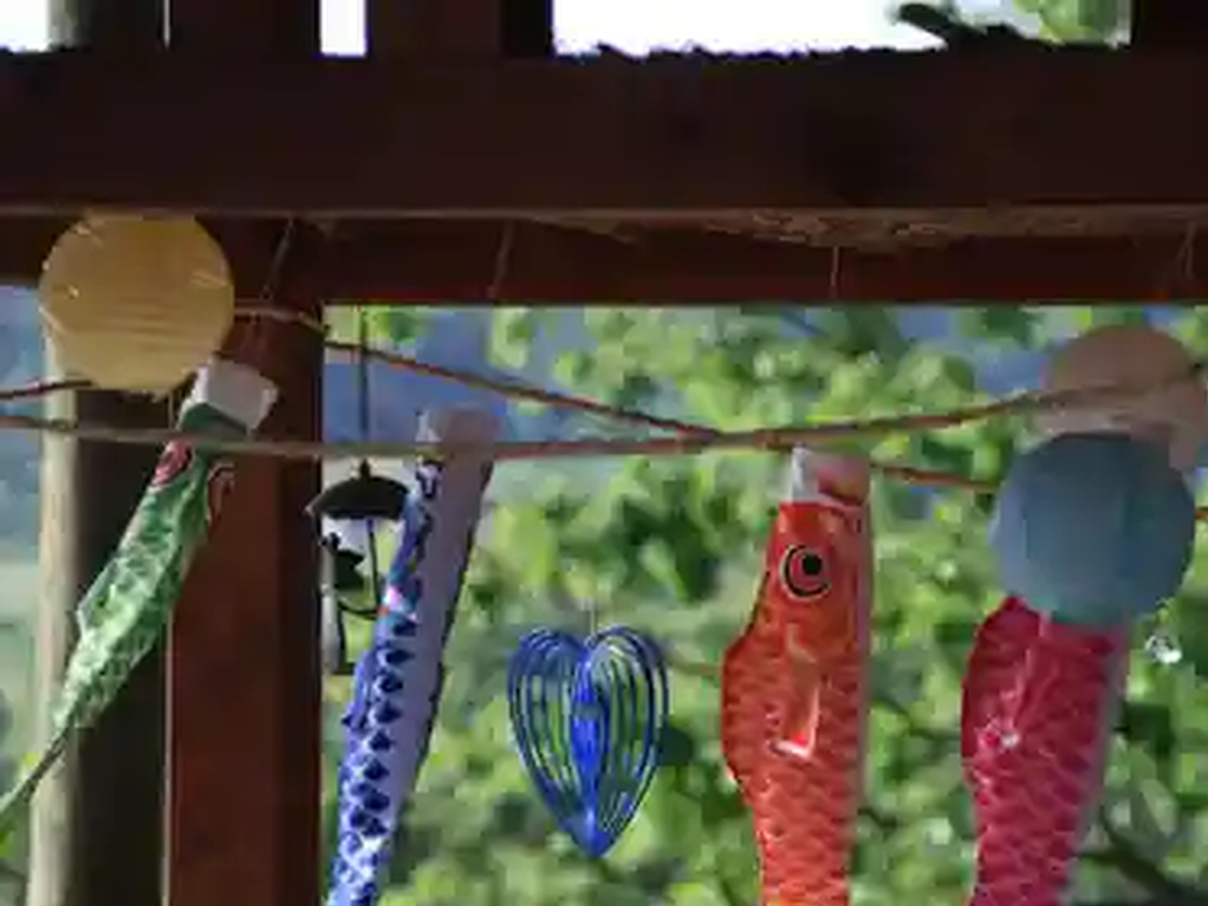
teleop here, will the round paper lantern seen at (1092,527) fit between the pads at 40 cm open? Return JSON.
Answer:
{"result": true}
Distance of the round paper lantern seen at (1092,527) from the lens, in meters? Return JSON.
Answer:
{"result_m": 3.616}
